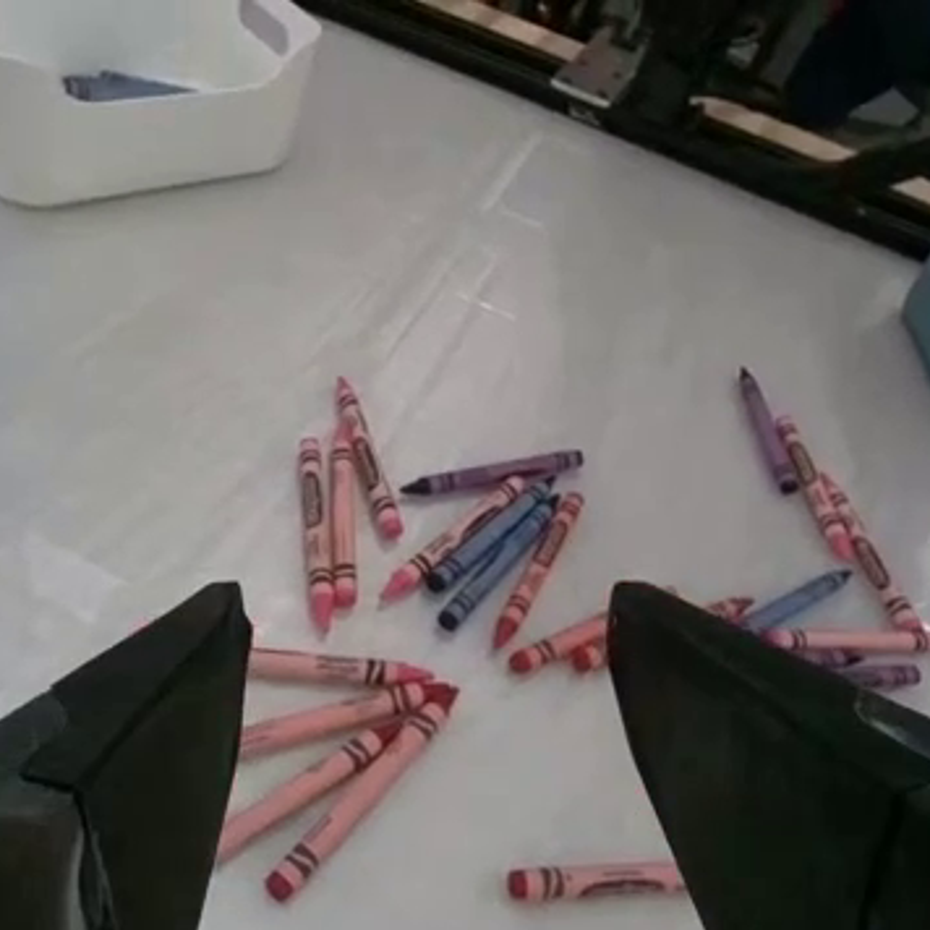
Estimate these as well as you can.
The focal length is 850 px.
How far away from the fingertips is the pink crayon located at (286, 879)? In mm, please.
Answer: Approximately 168 mm.
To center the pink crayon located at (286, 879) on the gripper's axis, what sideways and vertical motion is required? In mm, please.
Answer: Left 29 mm, down 137 mm.
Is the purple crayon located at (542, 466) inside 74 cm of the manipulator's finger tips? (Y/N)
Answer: Y.
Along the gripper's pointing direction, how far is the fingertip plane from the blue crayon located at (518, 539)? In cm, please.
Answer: Approximately 23.0 cm.
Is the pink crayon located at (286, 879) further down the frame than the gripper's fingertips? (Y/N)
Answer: Y.
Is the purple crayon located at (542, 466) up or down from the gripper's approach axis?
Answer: Down.
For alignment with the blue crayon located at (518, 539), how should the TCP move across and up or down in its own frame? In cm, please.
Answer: Right 6.0 cm, down 9.0 cm.
